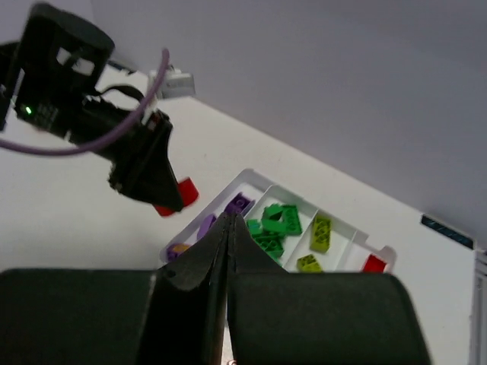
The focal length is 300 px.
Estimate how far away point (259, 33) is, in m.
0.630
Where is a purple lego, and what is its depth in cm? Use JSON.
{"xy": [240, 204], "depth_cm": 55.1}
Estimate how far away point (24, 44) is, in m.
0.257
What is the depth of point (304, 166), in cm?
70.8
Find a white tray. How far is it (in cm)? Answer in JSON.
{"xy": [348, 251], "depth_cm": 55.4}
